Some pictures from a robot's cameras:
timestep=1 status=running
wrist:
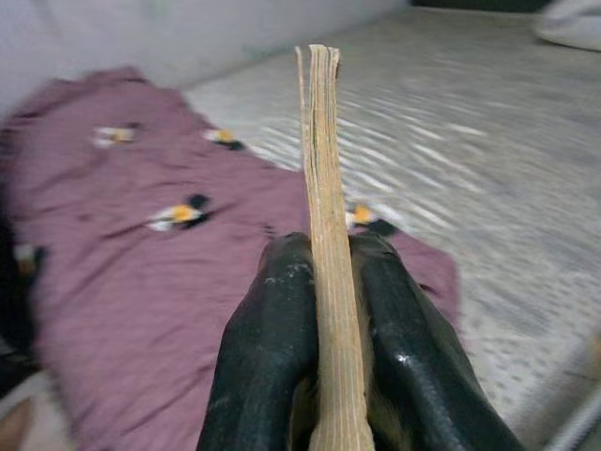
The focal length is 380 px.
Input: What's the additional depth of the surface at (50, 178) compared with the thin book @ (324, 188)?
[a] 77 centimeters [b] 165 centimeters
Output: [a]
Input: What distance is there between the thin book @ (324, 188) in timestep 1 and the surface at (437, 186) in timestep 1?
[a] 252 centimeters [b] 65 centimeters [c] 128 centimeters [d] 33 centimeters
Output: [b]
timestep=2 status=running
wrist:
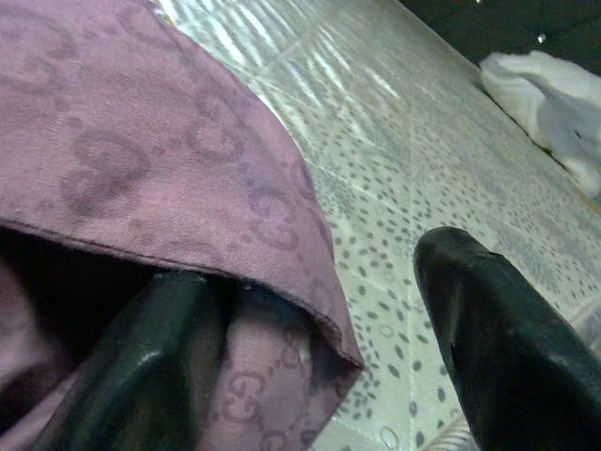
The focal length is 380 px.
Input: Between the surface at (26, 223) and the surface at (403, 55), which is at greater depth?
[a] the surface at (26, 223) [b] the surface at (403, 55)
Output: [b]
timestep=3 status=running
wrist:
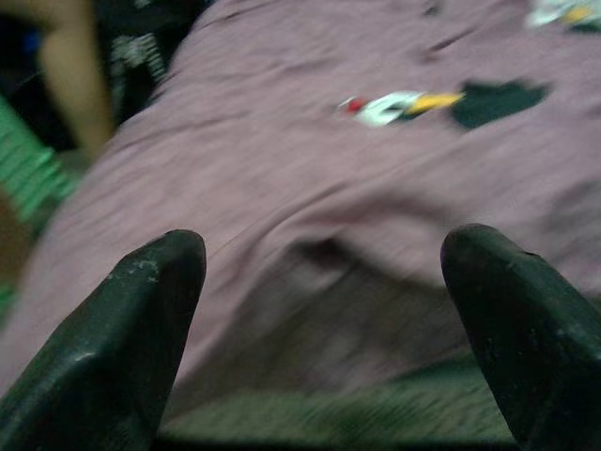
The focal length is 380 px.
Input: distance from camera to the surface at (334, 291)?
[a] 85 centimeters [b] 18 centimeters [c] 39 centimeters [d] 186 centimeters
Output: [b]
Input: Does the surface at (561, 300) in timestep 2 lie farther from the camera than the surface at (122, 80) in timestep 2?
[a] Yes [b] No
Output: [a]
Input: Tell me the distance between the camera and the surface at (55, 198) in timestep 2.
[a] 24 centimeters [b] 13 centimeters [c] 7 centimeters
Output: [c]
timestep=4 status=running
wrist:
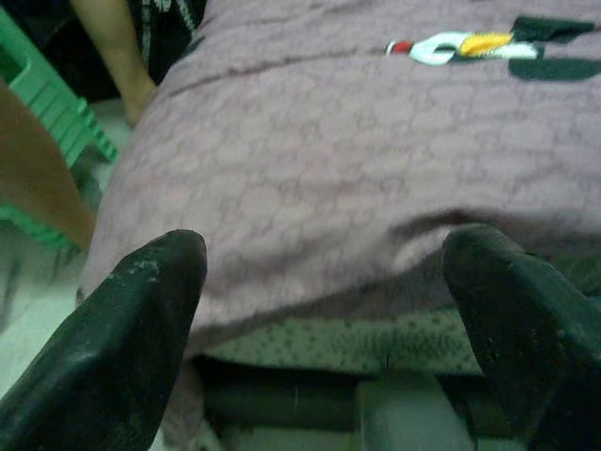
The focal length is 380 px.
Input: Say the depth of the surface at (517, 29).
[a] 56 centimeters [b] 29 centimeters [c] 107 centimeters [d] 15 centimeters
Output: [b]
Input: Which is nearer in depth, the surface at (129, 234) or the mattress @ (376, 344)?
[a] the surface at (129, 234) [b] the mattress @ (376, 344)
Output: [a]
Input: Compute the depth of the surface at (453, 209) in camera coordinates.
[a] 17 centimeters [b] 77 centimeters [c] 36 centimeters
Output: [a]
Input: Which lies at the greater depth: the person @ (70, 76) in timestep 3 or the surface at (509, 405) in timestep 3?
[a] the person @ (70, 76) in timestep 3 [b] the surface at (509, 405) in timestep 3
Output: [a]
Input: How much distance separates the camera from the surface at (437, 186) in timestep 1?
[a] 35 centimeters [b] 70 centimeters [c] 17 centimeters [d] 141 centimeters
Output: [b]
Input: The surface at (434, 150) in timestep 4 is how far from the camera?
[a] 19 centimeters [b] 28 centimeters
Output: [a]
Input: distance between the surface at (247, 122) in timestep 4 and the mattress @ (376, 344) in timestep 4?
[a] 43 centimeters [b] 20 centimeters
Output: [b]
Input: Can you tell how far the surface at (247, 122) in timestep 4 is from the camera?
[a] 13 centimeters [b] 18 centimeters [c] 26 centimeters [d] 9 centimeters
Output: [c]
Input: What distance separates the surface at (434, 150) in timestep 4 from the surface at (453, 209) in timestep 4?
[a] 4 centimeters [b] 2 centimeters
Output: [a]
